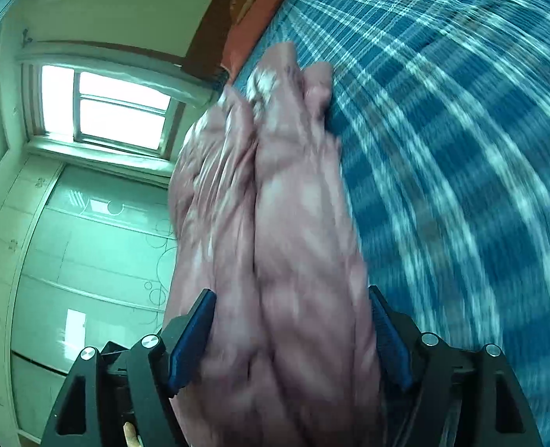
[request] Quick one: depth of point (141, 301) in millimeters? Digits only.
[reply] 2061
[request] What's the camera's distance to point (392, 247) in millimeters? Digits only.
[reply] 126
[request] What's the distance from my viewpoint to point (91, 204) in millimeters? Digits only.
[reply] 2218
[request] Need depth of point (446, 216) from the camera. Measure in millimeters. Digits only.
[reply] 99
